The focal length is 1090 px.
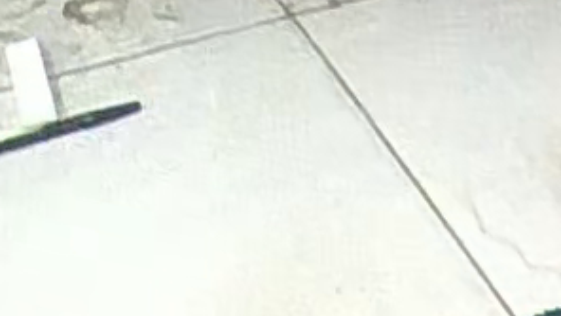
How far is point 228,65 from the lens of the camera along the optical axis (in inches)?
30.08

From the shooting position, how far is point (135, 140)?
71.9 centimetres

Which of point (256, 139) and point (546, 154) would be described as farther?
point (256, 139)

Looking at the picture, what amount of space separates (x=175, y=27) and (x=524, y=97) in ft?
0.904

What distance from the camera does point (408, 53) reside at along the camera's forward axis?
74.3cm

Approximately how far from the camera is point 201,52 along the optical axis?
788 mm

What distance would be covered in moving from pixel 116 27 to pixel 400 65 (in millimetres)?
233

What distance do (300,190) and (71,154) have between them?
0.152 m

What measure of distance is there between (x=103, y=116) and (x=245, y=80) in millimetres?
98

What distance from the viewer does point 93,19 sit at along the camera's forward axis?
84.7 cm

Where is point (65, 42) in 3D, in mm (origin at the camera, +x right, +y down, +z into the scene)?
(-160, -86, 813)

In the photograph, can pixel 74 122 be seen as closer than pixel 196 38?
Yes

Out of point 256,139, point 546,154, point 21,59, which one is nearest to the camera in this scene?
point 546,154

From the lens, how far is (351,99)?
708mm

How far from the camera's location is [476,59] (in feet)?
2.375

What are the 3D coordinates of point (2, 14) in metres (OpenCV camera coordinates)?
(-0.218, -0.113, 0.861)

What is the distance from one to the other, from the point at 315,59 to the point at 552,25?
0.171 m

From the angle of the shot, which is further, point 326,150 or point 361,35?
point 361,35

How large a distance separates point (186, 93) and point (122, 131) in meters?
0.055

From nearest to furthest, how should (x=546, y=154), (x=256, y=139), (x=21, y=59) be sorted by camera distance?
(x=546, y=154)
(x=256, y=139)
(x=21, y=59)

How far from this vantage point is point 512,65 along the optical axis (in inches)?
28.22

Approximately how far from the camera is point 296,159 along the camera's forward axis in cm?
71.4

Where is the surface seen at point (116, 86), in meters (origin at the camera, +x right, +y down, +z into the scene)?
(-0.114, -0.050, 0.762)
